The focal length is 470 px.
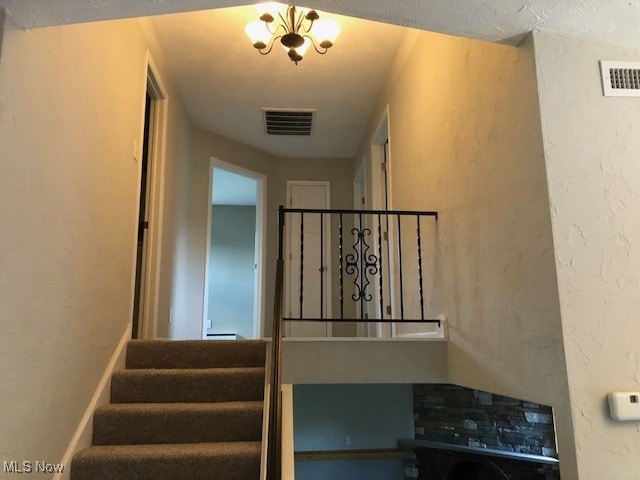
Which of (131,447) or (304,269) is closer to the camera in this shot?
(131,447)

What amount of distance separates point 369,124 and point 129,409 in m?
4.13

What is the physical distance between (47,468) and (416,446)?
540 centimetres

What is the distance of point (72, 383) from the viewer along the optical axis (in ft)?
7.61

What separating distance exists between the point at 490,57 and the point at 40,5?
207 cm

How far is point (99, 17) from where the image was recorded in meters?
1.79

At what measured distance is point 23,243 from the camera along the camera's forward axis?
1.84 metres

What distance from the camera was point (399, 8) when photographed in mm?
1883

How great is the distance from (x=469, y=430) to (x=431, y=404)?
2.67 ft

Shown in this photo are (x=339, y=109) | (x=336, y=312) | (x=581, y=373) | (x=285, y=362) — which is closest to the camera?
(x=581, y=373)

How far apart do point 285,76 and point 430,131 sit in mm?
1785

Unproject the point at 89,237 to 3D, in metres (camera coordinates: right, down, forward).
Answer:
(-1.25, -0.01, 2.54)

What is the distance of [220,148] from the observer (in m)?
5.85

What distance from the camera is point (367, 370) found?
3.01 meters

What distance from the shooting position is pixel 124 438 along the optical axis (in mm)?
2500

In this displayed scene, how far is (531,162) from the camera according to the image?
81.4 inches

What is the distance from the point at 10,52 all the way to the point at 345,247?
503 centimetres

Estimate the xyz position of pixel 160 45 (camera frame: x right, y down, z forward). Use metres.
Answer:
(-1.37, -1.67, 4.04)

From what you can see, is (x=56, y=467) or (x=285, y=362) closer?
(x=56, y=467)

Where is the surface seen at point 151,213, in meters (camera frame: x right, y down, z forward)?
(-1.44, -0.23, 4.00)

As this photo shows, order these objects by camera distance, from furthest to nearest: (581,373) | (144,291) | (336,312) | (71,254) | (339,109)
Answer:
(336,312), (339,109), (144,291), (71,254), (581,373)

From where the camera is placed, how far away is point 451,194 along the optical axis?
119 inches

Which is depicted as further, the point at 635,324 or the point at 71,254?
the point at 71,254
